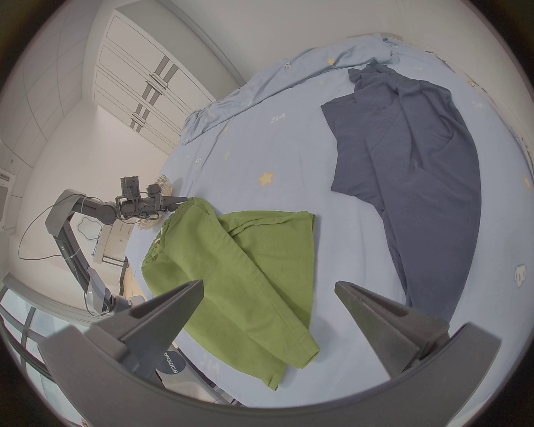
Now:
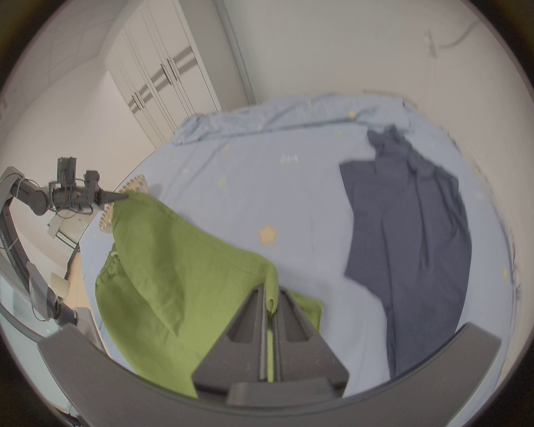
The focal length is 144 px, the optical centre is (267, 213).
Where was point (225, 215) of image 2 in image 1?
[233, 177]
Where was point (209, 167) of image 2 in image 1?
[215, 149]
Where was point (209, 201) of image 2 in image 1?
[220, 172]
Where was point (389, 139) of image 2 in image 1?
[370, 71]
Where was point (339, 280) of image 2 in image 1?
[328, 196]
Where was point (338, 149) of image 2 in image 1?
[320, 95]
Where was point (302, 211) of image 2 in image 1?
[291, 152]
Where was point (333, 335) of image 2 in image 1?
[330, 244]
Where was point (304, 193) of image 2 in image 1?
[292, 139]
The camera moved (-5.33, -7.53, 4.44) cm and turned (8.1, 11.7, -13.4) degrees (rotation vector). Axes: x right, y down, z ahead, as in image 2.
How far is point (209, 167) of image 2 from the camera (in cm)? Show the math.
In image 1: (215, 149)
Lens distortion: too large to triangulate
Estimated depth ~ 47.9 cm
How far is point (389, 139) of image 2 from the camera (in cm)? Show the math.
In image 1: (370, 71)
Lens distortion: too large to triangulate
Estimated depth ~ 33.2 cm
